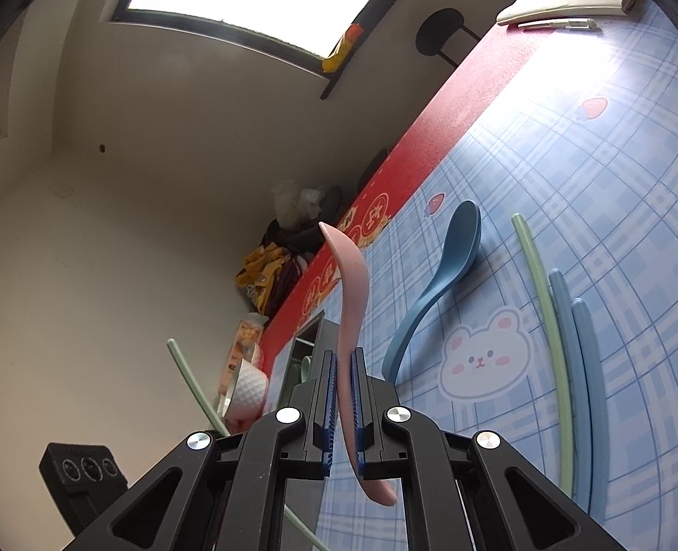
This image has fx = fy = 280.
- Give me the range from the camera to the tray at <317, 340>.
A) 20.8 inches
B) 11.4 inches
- B
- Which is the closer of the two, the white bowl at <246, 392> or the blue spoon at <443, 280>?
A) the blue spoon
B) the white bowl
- A
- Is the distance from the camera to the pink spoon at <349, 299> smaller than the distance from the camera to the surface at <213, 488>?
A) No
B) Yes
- A
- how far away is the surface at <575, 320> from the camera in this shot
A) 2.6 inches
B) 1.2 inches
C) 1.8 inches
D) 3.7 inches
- D
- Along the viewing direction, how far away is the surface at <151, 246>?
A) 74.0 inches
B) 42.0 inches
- B
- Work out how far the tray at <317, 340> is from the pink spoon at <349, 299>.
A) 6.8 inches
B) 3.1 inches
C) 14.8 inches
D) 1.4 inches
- A
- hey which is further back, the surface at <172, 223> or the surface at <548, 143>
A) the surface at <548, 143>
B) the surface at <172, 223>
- B
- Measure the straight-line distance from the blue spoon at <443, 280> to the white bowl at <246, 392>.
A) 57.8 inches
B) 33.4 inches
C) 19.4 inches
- C
